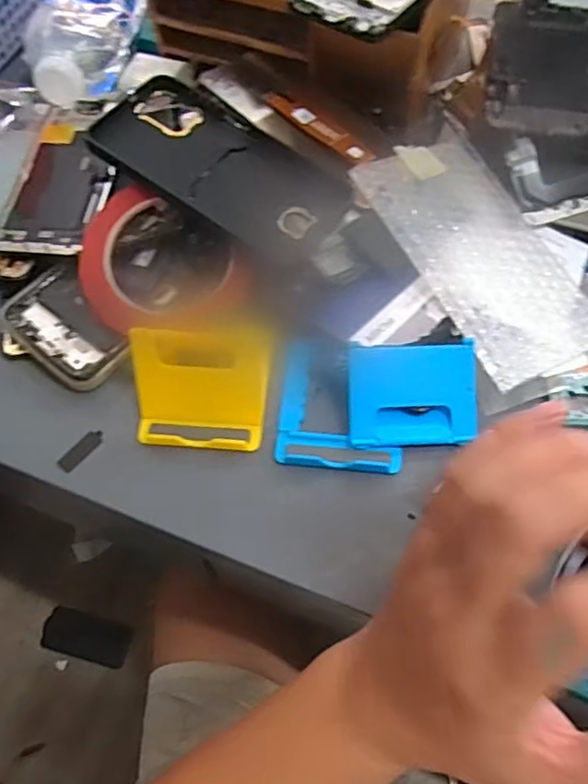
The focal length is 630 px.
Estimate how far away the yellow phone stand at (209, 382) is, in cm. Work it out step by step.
Edge pixels: (132, 368), (271, 368)
Real size ≈ 7.8 cm
Apparent size = 271 − 132 = 139 px
Distance from the camera = focal length × real size ÷ apparent size = 630 × 7.8 ÷ 139 = 35.4 cm
